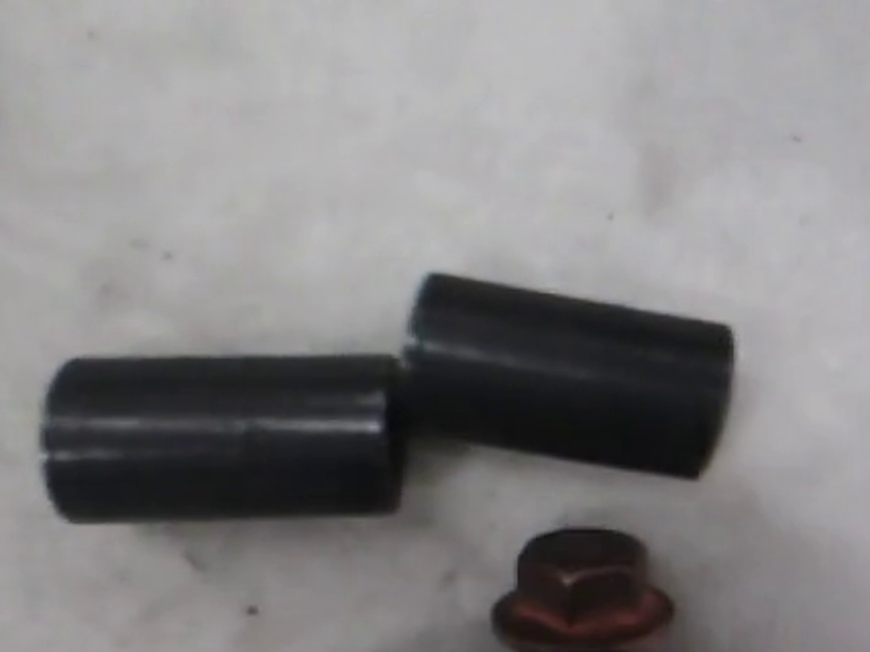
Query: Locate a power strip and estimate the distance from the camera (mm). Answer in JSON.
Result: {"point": null, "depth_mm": null}
Query: Give the pixel coordinates of the copper bolt. Answer in JSON.
Result: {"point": [583, 600]}
